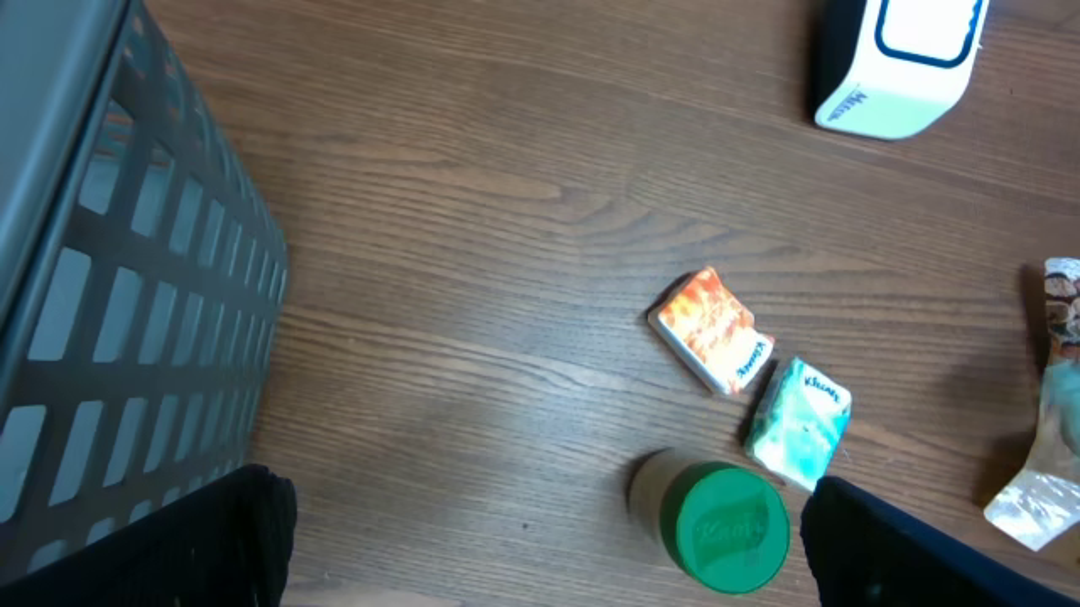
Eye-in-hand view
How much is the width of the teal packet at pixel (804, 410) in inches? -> 2.2 inches
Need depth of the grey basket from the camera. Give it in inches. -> 6.2 inches
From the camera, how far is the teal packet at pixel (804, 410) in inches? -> 14.4 inches
